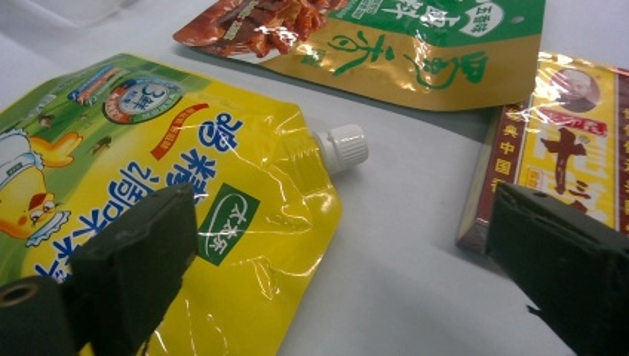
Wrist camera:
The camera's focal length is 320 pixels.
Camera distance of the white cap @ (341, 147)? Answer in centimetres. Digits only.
14.7
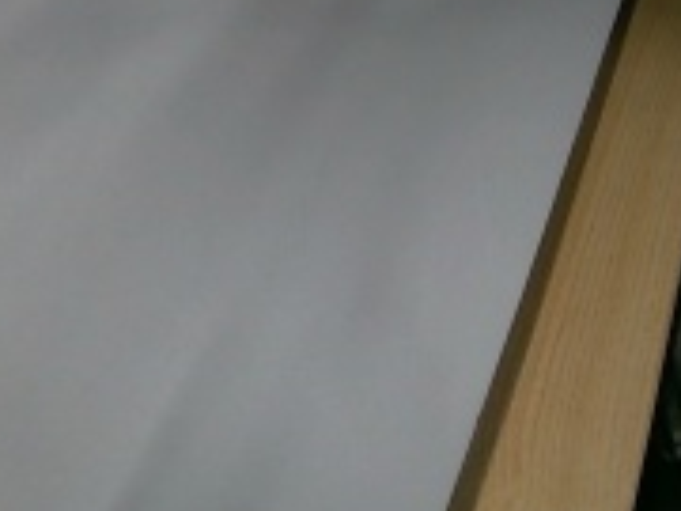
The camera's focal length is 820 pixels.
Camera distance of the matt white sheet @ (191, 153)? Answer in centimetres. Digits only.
19.5
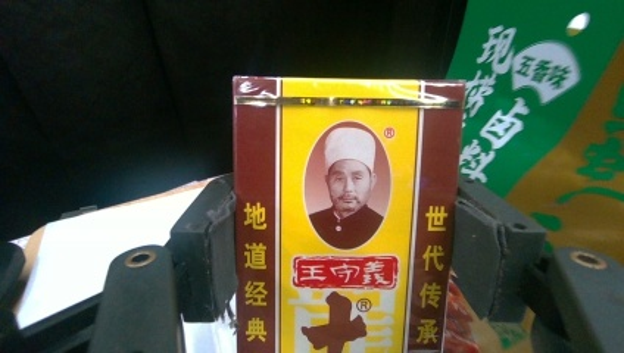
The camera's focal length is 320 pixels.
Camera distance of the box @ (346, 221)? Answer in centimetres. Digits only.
8.6
